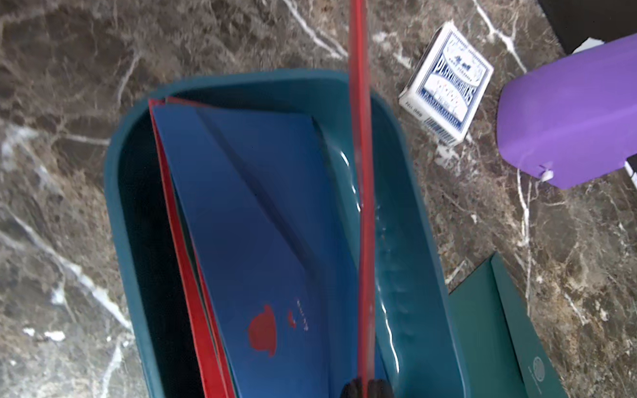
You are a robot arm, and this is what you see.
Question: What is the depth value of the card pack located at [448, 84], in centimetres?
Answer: I'd estimate 29.0 centimetres.

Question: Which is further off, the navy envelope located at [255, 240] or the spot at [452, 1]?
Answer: That would be the spot at [452, 1].

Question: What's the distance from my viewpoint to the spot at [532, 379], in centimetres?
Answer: Roughly 28.5 centimetres from the viewpoint.

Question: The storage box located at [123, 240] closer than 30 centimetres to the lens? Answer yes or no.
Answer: Yes

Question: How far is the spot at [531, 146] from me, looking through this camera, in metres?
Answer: Depth: 0.290 metres.

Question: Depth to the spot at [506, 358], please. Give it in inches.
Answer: The camera is 11.2 inches from the spot at [506, 358].

